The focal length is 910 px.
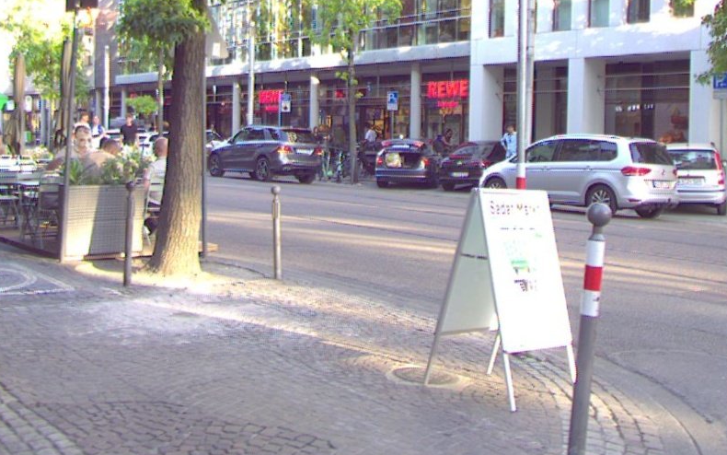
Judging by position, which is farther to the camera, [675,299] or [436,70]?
[436,70]

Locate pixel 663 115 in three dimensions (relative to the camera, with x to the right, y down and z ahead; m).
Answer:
(9.51, -3.49, 29.96)

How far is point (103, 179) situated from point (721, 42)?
15.4m

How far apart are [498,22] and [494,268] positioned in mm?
26263

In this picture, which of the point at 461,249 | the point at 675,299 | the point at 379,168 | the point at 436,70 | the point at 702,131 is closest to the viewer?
the point at 461,249

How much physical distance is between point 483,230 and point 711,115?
21.9 m

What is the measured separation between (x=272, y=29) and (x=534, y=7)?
20.3 metres

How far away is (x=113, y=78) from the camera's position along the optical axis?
56.0m

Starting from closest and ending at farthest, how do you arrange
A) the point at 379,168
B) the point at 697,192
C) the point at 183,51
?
the point at 183,51, the point at 697,192, the point at 379,168

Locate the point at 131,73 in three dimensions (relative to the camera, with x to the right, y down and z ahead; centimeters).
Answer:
(-1371, -865, 5166)

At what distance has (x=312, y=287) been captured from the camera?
27.3 feet

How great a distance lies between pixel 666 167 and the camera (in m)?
19.0

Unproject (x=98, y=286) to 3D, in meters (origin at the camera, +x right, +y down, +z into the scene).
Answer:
(-2.33, 0.50, 7.79)

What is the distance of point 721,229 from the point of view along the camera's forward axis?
14.9 metres

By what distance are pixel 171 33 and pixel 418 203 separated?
10.8 m

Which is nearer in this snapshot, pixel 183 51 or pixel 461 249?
pixel 461 249

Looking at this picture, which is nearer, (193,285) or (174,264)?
(193,285)

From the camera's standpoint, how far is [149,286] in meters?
7.98

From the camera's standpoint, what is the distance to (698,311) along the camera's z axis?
820 cm

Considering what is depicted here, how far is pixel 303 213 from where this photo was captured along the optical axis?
1590 centimetres

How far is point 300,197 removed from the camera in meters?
18.7

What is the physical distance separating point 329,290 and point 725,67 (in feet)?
62.0

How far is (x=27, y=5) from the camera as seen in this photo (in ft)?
170
